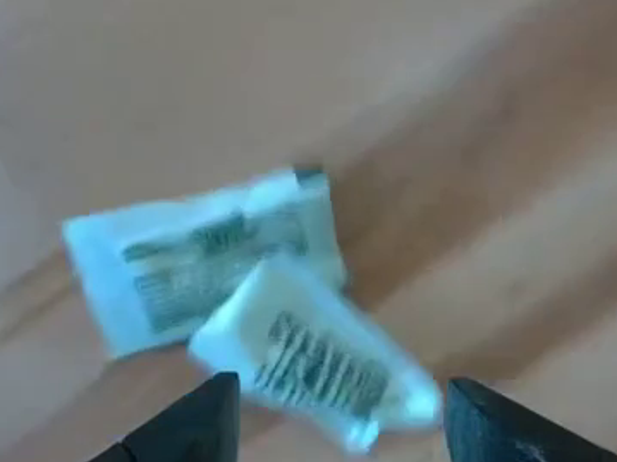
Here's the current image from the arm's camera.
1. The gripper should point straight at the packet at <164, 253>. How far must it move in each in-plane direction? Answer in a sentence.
Slide 4.2 centimetres left and 2.3 centimetres up.
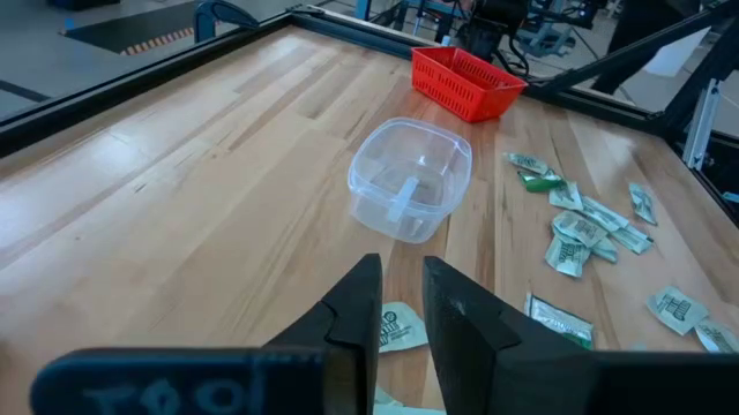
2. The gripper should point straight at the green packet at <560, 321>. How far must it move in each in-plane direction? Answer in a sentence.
Slide 13.3 centimetres right and 12.1 centimetres down.
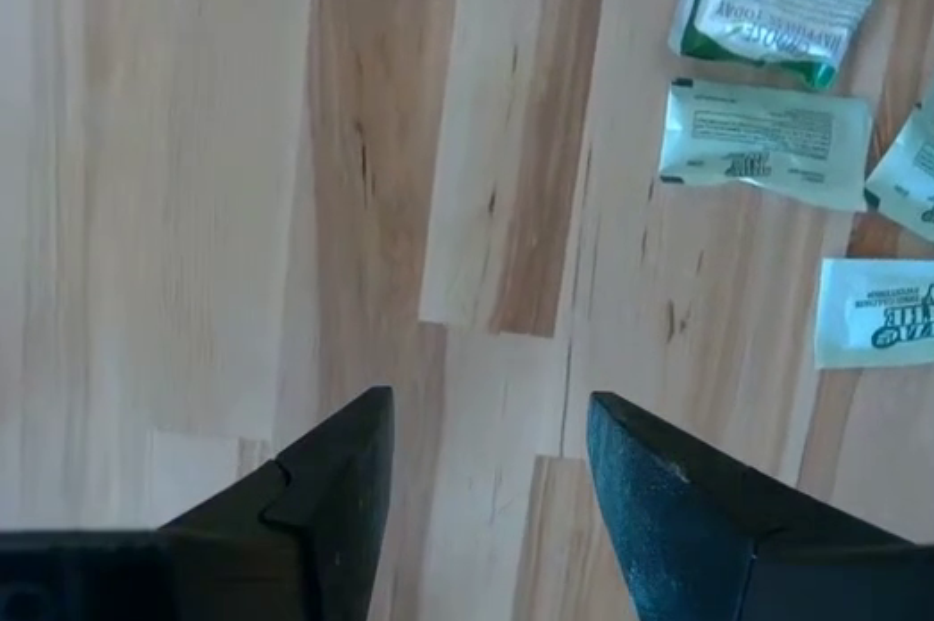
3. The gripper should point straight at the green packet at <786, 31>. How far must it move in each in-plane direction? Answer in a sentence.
Slide 9.1 centimetres right and 7.8 centimetres up.
